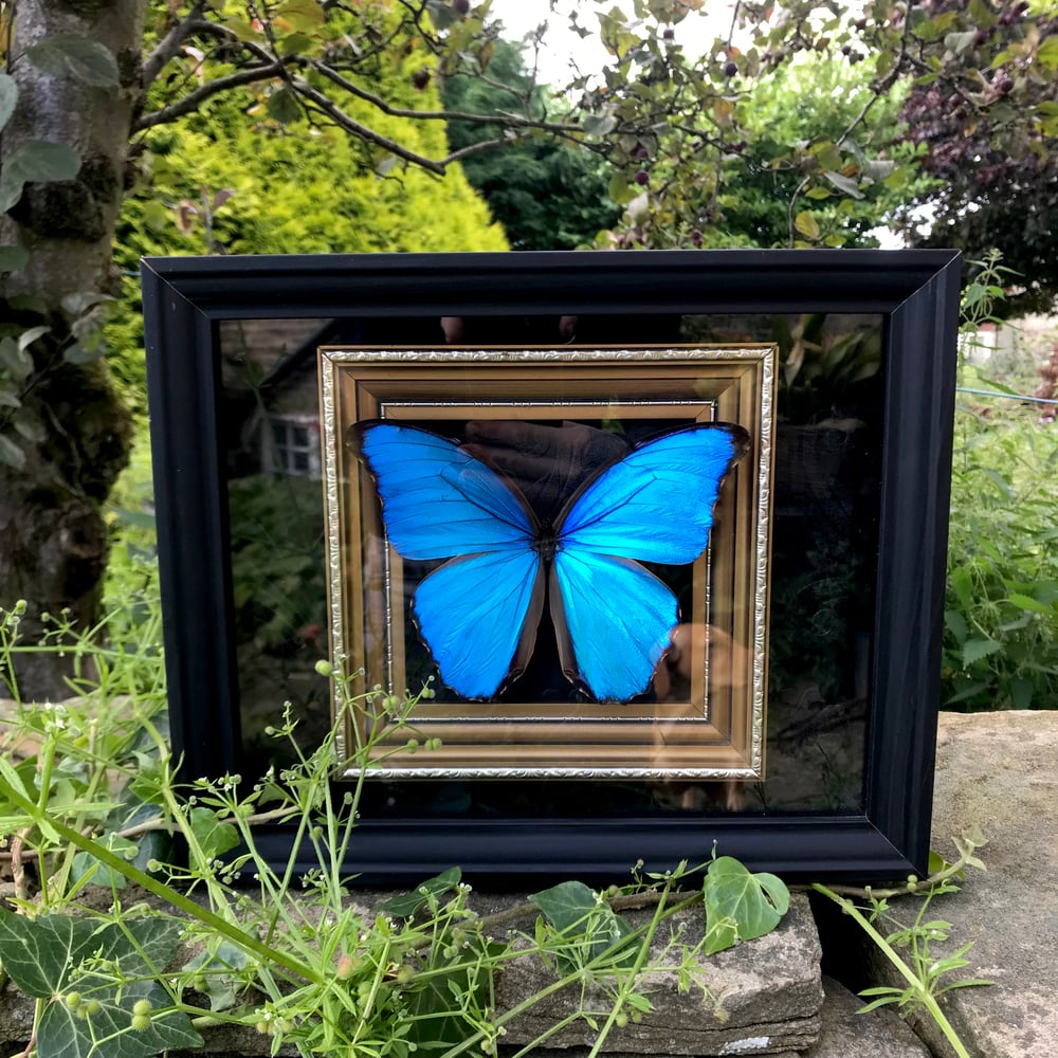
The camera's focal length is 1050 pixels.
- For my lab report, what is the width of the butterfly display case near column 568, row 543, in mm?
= 258
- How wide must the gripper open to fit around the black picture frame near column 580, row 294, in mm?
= 258
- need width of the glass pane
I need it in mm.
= 210
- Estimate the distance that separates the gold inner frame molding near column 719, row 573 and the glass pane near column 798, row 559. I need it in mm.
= 26
